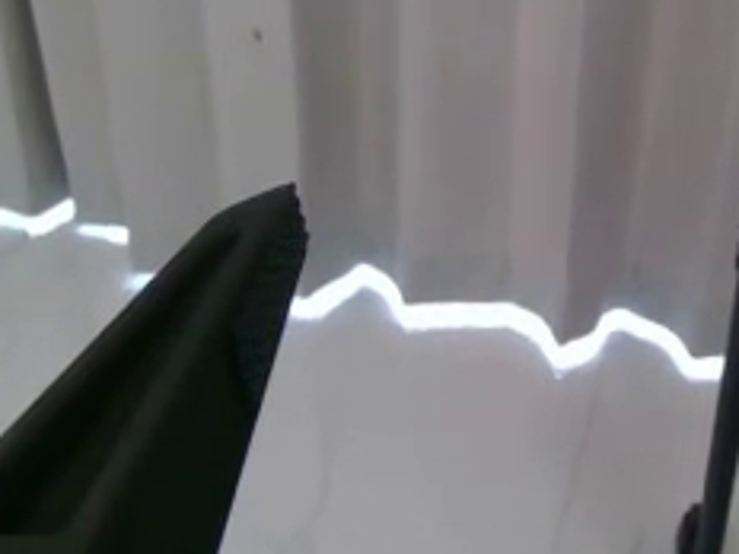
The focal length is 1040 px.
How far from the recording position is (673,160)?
4.196 feet

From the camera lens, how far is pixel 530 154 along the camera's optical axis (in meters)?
1.329

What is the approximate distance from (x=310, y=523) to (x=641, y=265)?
1.823 feet

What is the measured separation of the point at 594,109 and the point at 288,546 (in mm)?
621

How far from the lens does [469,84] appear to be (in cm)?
131.0

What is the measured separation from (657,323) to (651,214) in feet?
0.523

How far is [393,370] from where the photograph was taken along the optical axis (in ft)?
4.416

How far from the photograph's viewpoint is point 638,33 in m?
1.219

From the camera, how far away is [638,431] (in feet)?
4.059

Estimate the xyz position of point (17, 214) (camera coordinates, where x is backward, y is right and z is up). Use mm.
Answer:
(-1650, -493, 92)

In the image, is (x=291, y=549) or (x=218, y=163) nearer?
(x=291, y=549)

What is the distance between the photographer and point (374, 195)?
1442 mm

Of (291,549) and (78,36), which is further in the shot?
(78,36)

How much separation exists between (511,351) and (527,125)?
29.7 centimetres

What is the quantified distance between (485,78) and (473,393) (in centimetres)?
39.6

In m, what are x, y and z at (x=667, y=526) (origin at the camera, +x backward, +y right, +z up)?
(-1.108, 0.326, -0.277)

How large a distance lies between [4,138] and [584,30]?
0.851 metres

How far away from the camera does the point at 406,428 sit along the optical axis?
4.115 ft

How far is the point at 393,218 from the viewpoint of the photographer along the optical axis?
1.446 meters

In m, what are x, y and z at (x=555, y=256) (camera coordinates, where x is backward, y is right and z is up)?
(-1.361, 0.248, 0.027)
